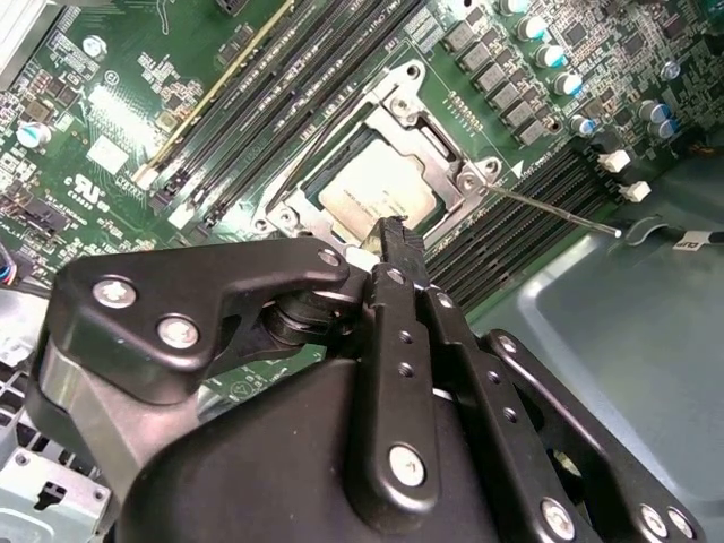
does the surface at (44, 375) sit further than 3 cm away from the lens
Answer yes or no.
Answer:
yes
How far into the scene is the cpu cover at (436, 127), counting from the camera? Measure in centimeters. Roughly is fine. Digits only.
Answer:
19
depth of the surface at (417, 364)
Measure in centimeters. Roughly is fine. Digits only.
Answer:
9
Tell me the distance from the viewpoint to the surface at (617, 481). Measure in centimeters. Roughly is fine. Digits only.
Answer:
9
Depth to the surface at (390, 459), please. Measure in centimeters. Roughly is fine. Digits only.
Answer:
7
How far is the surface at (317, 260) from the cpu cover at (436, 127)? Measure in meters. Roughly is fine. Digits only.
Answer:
0.10
